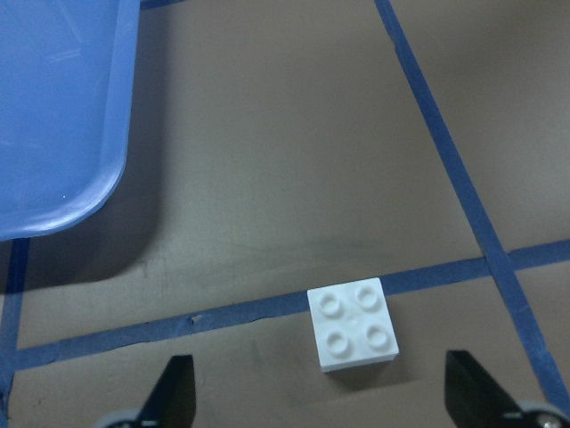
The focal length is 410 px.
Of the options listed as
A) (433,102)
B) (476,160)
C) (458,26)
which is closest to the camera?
(476,160)

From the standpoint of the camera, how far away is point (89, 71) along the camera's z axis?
28.2 centimetres

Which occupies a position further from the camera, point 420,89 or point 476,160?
point 420,89

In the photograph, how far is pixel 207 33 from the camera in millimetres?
290

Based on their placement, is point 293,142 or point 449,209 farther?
point 293,142

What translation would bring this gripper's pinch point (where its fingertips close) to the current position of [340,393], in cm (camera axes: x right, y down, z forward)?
(1.1, 1.9, 1.6)

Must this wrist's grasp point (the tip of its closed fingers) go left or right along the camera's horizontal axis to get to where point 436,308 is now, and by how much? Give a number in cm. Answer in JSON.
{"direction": "right", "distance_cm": 5.6}

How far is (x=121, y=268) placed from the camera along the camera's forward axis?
0.213 m

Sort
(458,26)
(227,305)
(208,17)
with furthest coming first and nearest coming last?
(208,17) > (458,26) > (227,305)

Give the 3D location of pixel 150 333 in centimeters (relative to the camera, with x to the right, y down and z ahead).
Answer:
(-6.4, 5.7, 19.6)

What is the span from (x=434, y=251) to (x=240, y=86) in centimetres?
15.4

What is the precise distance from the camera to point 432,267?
197 mm

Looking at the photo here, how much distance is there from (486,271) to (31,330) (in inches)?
8.71

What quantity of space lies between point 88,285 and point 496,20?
293 mm

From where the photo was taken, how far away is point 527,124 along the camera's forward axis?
22.8cm

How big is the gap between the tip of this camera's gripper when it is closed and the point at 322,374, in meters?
0.024

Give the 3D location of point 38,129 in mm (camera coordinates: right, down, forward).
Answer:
(-158, -54, 263)

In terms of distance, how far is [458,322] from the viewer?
184 mm

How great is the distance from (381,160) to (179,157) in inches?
4.55

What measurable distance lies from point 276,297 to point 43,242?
0.433 ft

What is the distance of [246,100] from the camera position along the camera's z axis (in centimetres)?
25.8

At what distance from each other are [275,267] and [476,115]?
0.467 feet

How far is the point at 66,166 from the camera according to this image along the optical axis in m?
0.245

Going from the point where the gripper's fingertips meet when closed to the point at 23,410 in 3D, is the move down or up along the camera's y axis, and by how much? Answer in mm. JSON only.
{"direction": "down", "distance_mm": 32}

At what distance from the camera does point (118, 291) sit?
208mm

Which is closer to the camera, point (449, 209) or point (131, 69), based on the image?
point (449, 209)

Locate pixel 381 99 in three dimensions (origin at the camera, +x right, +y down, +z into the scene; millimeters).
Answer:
(56, -68, 247)
